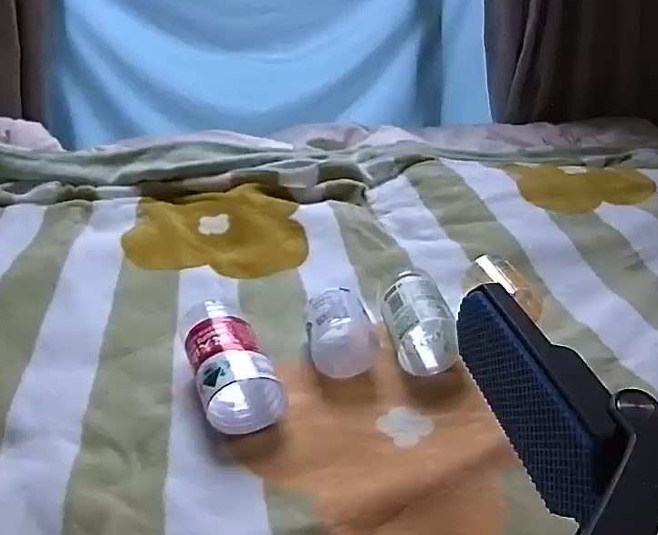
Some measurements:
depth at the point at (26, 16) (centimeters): 91
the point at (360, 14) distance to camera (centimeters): 120
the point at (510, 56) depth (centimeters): 121
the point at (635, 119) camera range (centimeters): 128
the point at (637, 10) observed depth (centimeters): 114
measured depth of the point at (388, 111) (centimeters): 131
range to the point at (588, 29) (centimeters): 116
